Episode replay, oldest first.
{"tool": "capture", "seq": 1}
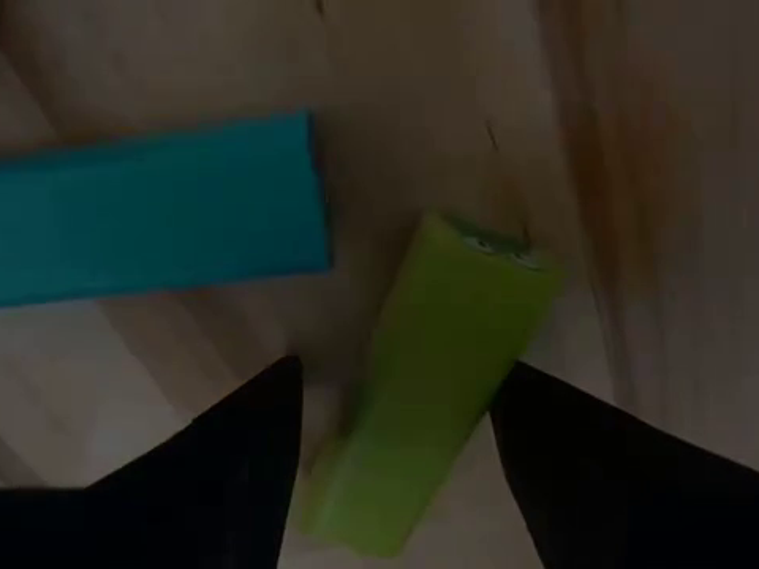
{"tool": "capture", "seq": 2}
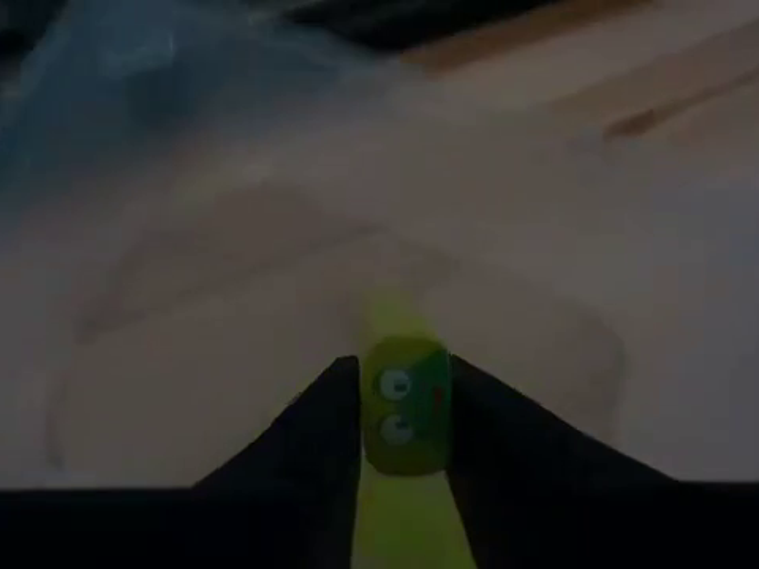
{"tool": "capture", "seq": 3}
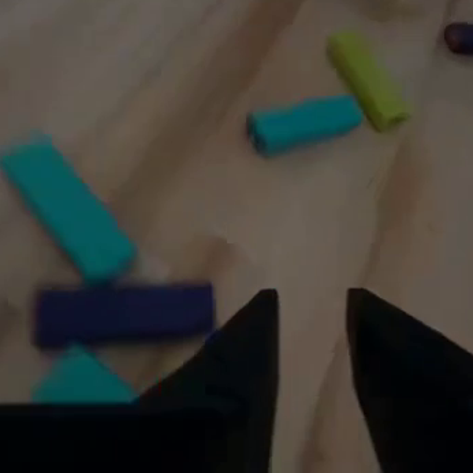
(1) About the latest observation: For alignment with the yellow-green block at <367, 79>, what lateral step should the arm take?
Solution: The lateral move that lines the hand up with the yellow-green block at <367, 79> is 5.4 centimeters to the right.
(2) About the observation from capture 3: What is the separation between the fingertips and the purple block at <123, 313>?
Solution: From the fingertips, the distance to the purple block at <123, 313> comes to 10.9 centimeters.
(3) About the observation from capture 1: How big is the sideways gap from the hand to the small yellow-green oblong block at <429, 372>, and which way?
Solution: Centering the tool tip on the small yellow-green oblong block at <429, 372> calls for a sideways translation of 0.3 centimeters to the right.
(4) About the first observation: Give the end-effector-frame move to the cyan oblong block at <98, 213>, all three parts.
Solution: The gripper-frame move from the fingertips to the cyan oblong block at <98, 213> is 4.4 centimeters to the left, 4.1 centimeters up and 2.8 centimeters back.
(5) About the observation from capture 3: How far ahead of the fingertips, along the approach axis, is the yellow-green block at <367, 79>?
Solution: Along the tool axis, the yellow-green block at <367, 79> sits beyond the tool tip by 22.7 centimeters.
